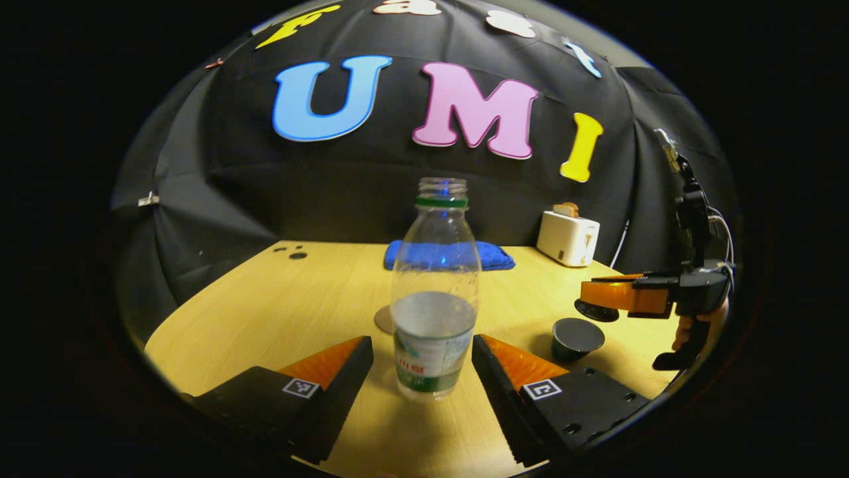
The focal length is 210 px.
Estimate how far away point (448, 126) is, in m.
0.44
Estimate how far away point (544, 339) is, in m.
0.24
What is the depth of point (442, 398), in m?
0.15
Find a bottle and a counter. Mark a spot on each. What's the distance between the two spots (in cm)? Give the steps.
Bottle: at (434, 292), depth ≈ 11.5 cm
Counter: at (278, 305), depth ≈ 27.4 cm
Offset across the image ≈ 25.8 cm
Depth offset = 27.4 − 11.5 = 15.9 cm
Straight-line distance = √(offset across the image² + depth offset²) = √(25.8² + 15.9²) = 30.3 cm
